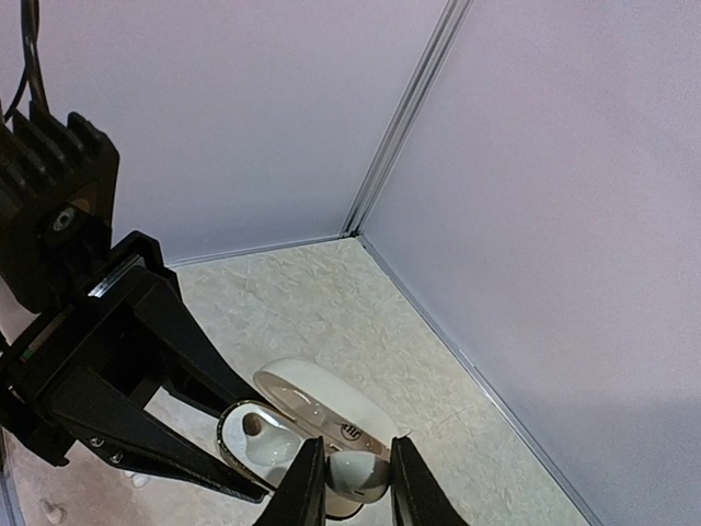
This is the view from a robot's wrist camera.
Depth of the charging case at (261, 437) from the viewer?
Answer:
10.2 cm.
can u tell if the charging case is left or right of gripper
Answer:
Left.
Say how far the tool tip is from the white earbud at (356, 473).
Answer:
1.0 cm.
